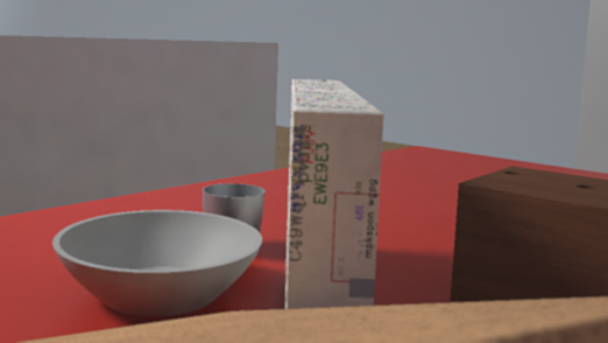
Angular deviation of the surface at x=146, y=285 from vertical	30°
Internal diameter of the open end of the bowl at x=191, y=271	0.12 m
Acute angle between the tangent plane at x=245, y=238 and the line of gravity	27°
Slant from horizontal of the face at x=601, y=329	67°
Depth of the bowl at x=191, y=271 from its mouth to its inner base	0.03 m
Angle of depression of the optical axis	11°
